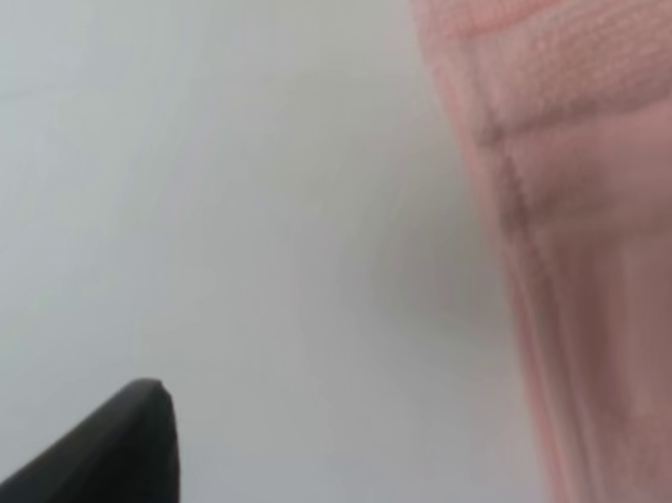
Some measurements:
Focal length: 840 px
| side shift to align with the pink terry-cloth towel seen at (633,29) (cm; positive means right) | +4 |
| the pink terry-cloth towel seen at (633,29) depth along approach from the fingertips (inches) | 2 |
